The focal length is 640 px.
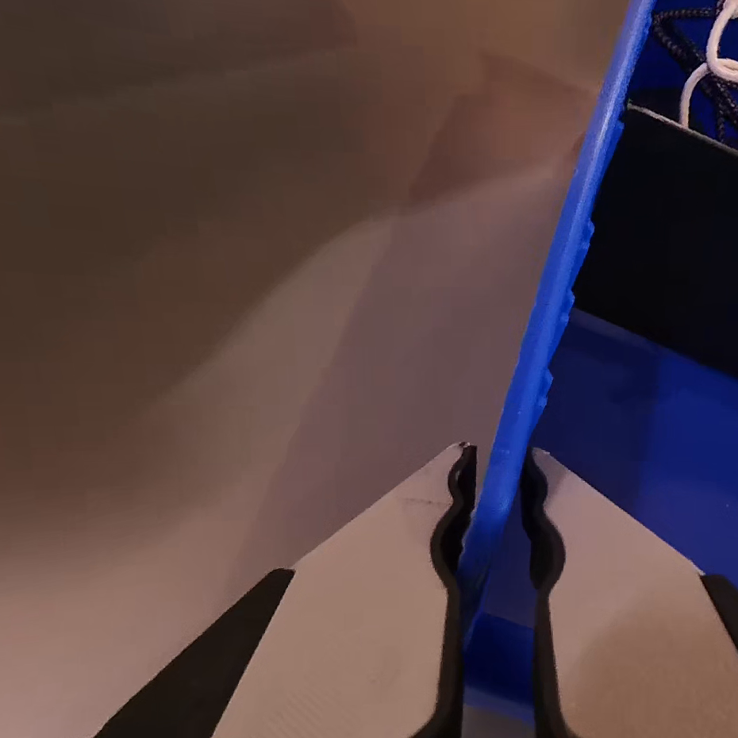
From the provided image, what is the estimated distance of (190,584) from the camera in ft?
0.58

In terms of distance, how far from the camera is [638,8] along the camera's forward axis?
156 millimetres

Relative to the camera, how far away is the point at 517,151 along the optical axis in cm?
28.9

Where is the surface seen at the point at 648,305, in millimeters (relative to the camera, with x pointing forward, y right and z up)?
(220, 100, 22)

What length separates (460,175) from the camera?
0.911 feet

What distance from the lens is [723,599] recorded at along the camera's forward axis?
0.253 feet

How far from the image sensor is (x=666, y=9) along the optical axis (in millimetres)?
270

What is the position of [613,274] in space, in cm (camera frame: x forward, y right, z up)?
(21.6, 8.5, 3.1)

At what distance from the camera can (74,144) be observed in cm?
26.5

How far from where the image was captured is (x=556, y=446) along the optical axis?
0.673ft

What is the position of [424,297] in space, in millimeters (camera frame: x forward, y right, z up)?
(241, 23, 23)

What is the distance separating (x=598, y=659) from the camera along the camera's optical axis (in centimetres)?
7.0
